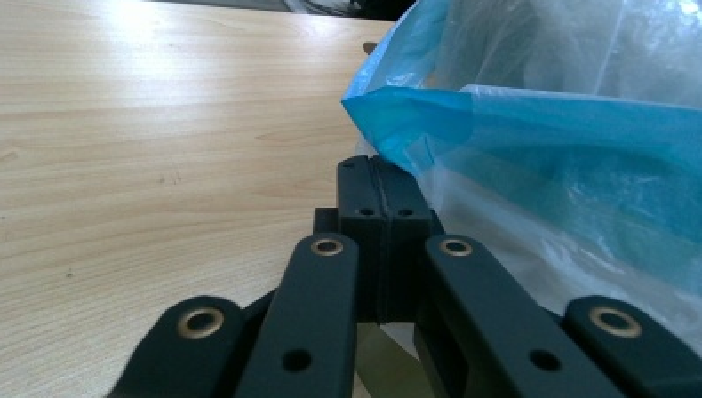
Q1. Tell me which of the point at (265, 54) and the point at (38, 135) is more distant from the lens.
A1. The point at (265, 54).

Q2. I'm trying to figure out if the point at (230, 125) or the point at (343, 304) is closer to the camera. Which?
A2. The point at (343, 304).

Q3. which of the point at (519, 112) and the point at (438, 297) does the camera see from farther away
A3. The point at (519, 112).

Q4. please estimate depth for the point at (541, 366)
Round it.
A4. Around 5 centimetres.

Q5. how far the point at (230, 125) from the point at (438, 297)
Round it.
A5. Around 27 centimetres.

